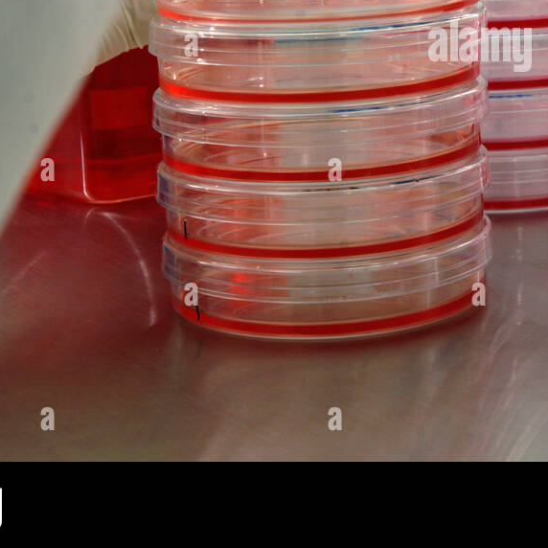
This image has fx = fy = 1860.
What's the distance between the surface at x=176, y=408 and the petri dish lid at x=317, y=117? Tell me briefly. Around 8.9 centimetres, point to point.
110 centimetres: is the clear plastic petri dish at x=316, y=58 farther than that from the camera? No
What's the camera depth reading for the stack of petri dishes at x=322, y=131? Answer in a sentence. The stack of petri dishes at x=322, y=131 sits about 51.7 centimetres away.
What's the camera's distance to the surface at x=247, y=98? Tell me briefly. 52.1 centimetres from the camera.
Tell me the distance from the viewpoint to the surface at x=176, y=408. Tell me briefly. 47.9 centimetres.
